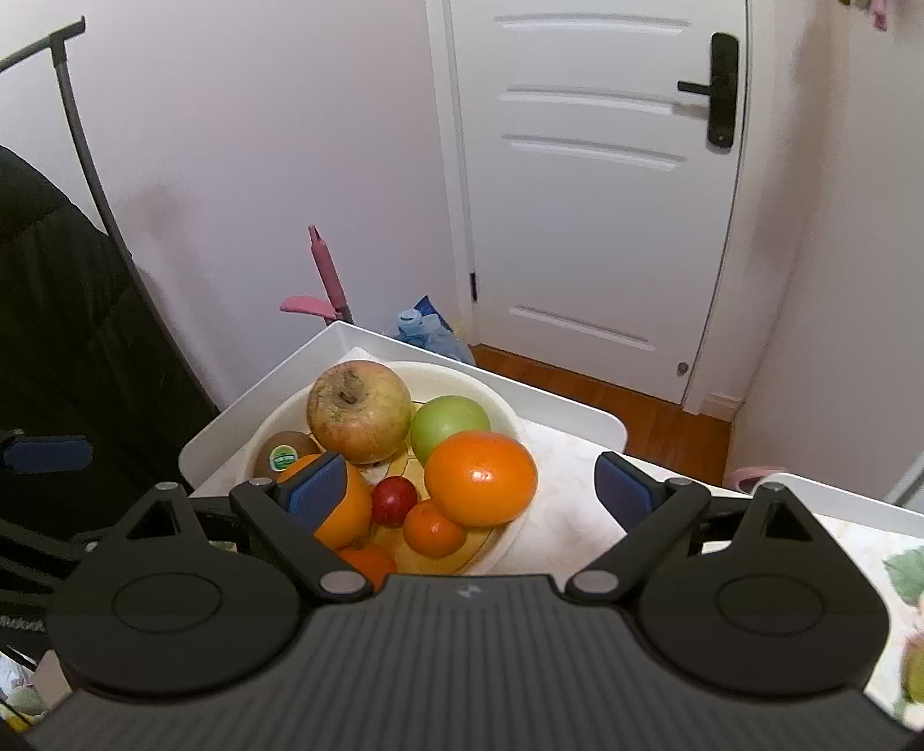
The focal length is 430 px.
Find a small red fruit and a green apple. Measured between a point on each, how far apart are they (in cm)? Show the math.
Small red fruit: pixel (396, 494), depth ≈ 24.6 cm
Green apple: pixel (440, 418), depth ≈ 26.5 cm
Difference across the image ≈ 5.1 cm
Depth difference = 26.5 - 24.6 = 1.9 cm
Distance = sqrt(difference across the image^2 + depth difference^2) = sqrt(5.1^2 + 1.9^2) = 5.4 cm
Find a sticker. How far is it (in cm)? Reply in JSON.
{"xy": [283, 454], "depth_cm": 25.8}
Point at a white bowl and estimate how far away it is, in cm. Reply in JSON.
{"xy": [428, 382], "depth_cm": 32.9}
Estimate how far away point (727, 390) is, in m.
1.141
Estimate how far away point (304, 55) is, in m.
0.665
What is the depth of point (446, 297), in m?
1.427
